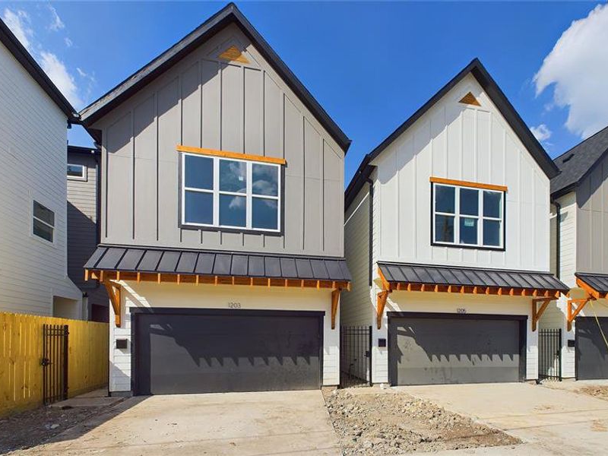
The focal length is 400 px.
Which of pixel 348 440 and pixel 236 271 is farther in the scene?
pixel 236 271

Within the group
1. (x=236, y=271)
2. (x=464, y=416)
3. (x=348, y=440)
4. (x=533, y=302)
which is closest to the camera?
(x=348, y=440)

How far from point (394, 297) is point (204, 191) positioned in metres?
5.74

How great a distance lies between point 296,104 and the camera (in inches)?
425

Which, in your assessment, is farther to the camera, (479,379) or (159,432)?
(479,379)

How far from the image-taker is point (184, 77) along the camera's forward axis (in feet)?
34.0

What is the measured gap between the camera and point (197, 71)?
10425 mm

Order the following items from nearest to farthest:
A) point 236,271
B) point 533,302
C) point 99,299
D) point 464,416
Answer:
point 464,416
point 236,271
point 533,302
point 99,299

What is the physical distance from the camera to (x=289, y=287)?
1026 cm

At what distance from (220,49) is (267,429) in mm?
8965

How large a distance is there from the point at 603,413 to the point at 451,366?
12.6ft

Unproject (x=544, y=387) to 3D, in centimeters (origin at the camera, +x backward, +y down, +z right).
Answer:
(-1064, 441, 667)

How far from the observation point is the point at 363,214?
12.1 metres

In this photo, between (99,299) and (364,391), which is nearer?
(364,391)

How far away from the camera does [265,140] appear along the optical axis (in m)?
10.6

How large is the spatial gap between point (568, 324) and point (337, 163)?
876 centimetres

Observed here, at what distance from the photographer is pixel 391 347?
10.7 m

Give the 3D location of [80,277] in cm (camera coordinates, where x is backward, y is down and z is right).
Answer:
(-1564, 184, -825)

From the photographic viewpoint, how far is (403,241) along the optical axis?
36.0 feet

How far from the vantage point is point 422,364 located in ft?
35.8

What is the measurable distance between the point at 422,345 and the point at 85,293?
40.0 feet

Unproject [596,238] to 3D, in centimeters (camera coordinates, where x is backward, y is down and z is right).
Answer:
(-1218, 33, 938)

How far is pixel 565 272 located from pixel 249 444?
11.2 m
